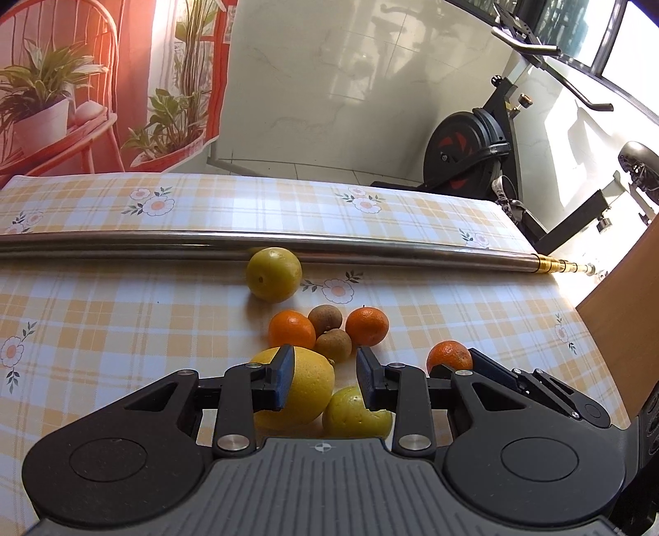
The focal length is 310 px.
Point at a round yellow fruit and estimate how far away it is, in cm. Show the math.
Position in the image: (274, 274)
Opposite edges: (245, 275), (302, 275)
Span in the image = 302 − 245 = 57 px
Real span ≈ 4.7 cm
Distance from the camera = focal length × real span / span in the image = 310 × 4.7 / 57 = 25.6 cm
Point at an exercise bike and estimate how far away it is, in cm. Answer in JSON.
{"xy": [474, 153], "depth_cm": 101.5}
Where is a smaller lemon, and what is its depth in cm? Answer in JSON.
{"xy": [350, 417], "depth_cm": 18.0}
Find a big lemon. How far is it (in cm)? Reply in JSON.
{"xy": [309, 392], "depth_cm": 17.6}
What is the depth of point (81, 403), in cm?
16.1
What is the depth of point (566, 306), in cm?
37.6
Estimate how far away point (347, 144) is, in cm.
136.8
